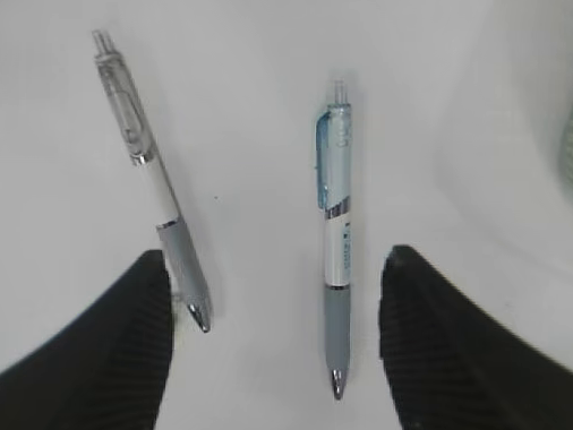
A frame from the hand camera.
### Looking down from my wrist, is the blue pen @ column 335, row 272 off to my left? Return a boolean.
false

### If we only count the gripper's forward direction, how far is the blue pen @ column 335, row 272 from the fingertips?
Around 10.8cm forward.

